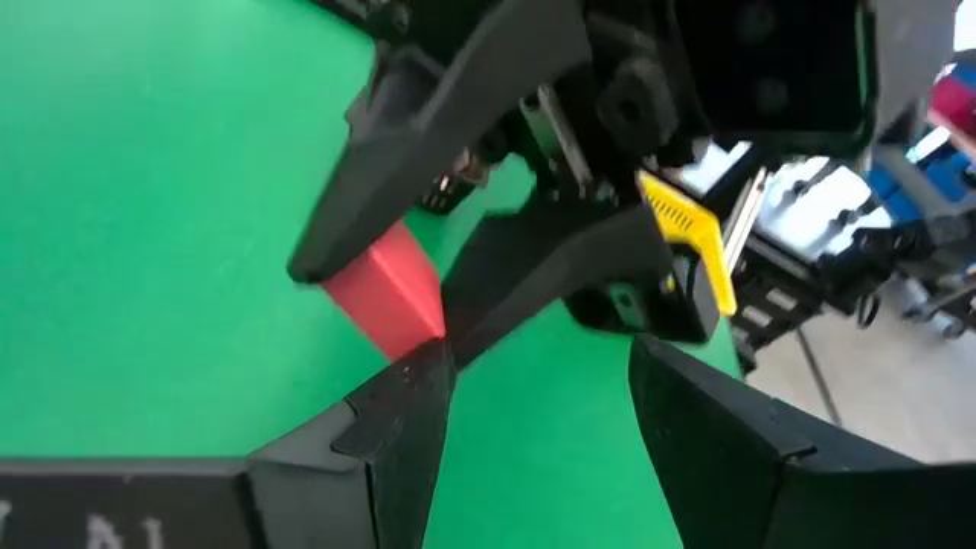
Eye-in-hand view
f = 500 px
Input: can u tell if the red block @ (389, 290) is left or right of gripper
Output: left
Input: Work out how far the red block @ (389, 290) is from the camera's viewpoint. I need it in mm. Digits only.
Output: 105
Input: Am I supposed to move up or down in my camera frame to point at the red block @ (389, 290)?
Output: up
